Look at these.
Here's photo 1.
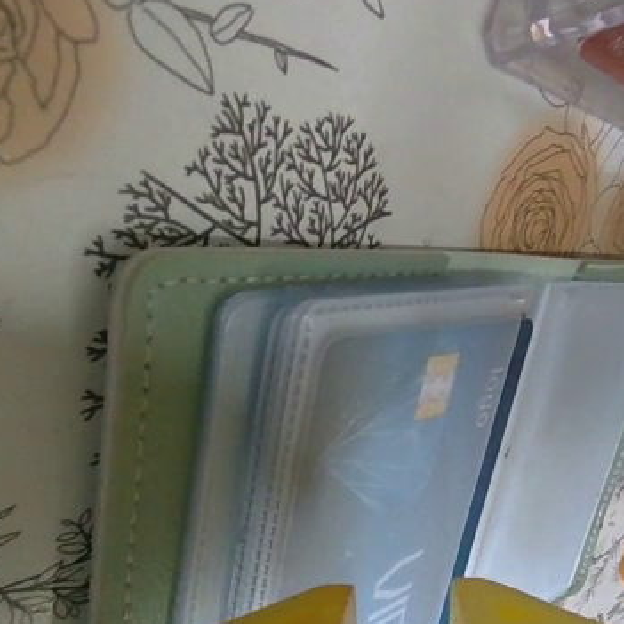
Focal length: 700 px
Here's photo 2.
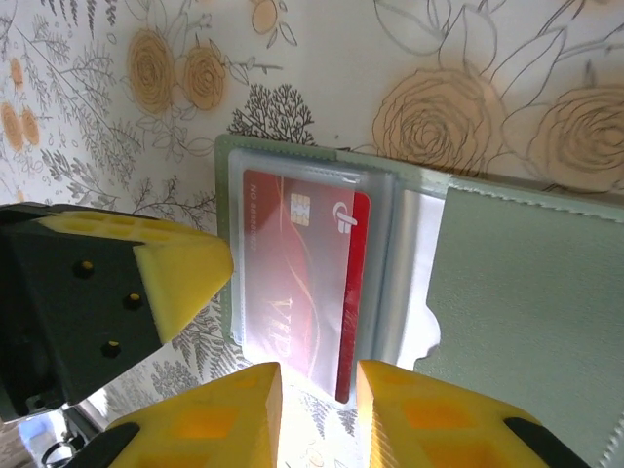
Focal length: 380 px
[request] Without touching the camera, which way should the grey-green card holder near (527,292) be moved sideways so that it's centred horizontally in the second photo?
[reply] left
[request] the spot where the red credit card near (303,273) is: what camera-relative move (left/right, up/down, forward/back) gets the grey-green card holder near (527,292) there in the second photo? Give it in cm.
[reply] 6.4 left, 0.2 up, 3.9 forward
